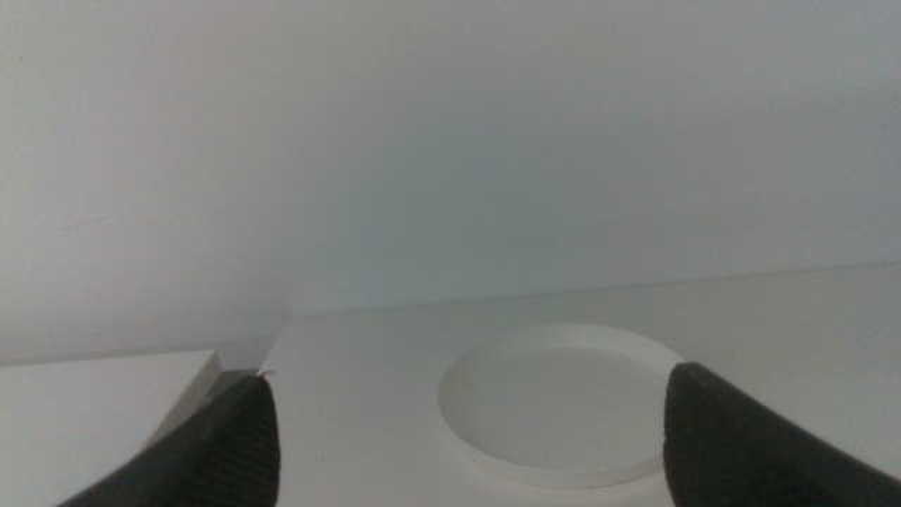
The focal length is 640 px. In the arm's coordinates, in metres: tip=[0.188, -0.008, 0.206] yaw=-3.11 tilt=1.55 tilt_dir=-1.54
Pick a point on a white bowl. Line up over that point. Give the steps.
White bowl: pixel (556, 420)
Spot straight below the gripper: below the picture
Error right in the picture ≈ 0.056 m
Error up in the picture ≈ 0.278 m
Picture right, in the arm's axes = (cos(yaw), sin(yaw)) = (cos(-3.11), sin(-3.11)) = (-1.000, -0.032)
Picture up, in the arm's axes = (-sin(yaw), cos(yaw)) = (0.032, -1.000)
Move = error right × picture right + error up × picture up = 0.056 × (-1.000, -0.032) + 0.278 × (0.032, -1.000) = (-0.047, -0.280) m
Target = tip + move = (0.188, -0.008) + (-0.047, -0.280) = (0.141, -0.288) m
Length of the move = √((-0.047)² + (-0.280)²) = 0.284 m
Lined up already (within 0.02 m)? 0.284 ≥ 0.02, so no
